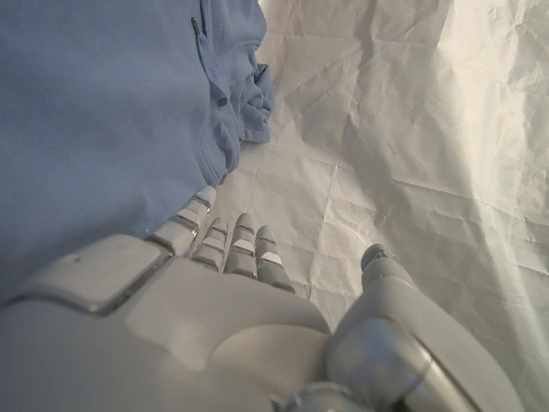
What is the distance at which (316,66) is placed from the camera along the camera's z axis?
0.558m

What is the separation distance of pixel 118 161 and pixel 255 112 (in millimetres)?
350

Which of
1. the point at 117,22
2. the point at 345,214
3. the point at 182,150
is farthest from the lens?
the point at 345,214

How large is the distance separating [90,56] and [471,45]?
649mm

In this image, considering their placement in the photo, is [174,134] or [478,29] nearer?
[174,134]

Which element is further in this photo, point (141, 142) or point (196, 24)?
point (196, 24)

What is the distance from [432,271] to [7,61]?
25.06 inches

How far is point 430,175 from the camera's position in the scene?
1.670 ft

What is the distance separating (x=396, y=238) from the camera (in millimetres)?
545

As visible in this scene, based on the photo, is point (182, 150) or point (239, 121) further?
point (239, 121)

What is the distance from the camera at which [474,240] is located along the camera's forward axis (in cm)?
50.3

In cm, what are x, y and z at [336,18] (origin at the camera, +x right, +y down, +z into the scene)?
(12.8, -36.0, 55.0)

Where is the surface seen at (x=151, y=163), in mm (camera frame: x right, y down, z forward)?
(-116, -37, 234)

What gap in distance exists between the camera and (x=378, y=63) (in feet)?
1.718

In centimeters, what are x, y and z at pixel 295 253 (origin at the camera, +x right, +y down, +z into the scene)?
(4.3, 9.3, 53.4)

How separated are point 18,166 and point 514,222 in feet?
2.409

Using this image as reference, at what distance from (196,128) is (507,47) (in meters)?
0.647

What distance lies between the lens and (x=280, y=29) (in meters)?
0.581

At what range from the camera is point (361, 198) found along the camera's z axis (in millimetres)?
553

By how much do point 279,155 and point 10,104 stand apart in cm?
48.6

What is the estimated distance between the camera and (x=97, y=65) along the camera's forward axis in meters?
0.144

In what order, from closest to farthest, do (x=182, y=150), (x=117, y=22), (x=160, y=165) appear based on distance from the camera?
(x=117, y=22)
(x=160, y=165)
(x=182, y=150)

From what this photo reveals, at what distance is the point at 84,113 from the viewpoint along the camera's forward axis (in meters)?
0.141
